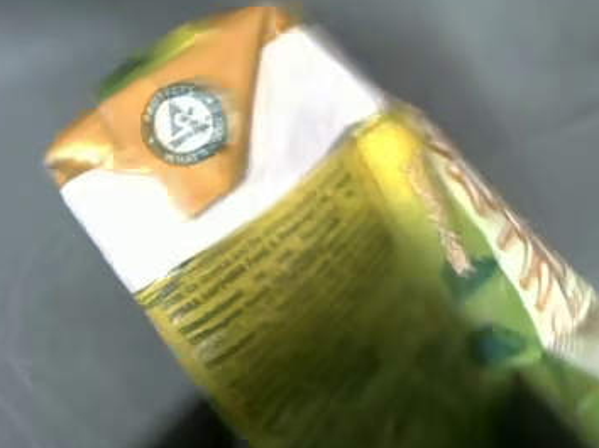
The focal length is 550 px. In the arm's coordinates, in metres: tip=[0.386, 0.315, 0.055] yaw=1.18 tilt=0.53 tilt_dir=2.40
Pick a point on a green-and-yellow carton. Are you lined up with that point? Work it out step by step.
Green-and-yellow carton: at (374, 289)
Where the gripper would land: (354, 398)
Error right in the image ≈ -0.002 m
Error up in the image ≈ 0.022 m
Image right, in the arm's axes = (cos(yaw), sin(yaw)) = (cos(1.18), sin(1.18)) = (0.381, 0.925)
Image up, in the arm's axes = (-sin(yaw), cos(yaw)) = (-0.925, 0.381)
Move = error right × image right + error up × image up = -0.002 × (0.381, 0.925) + 0.022 × (-0.925, 0.381) = (-0.021, 0.007) m
New position = tip + move = (0.386, 0.315) + (-0.021, 0.007) = (0.365, 0.322) m
Length of the move = √((-0.021)² + 0.007²) = 0.022 m
Lined up (within 0.02 m)? 0.022 ≥ 0.02, so no
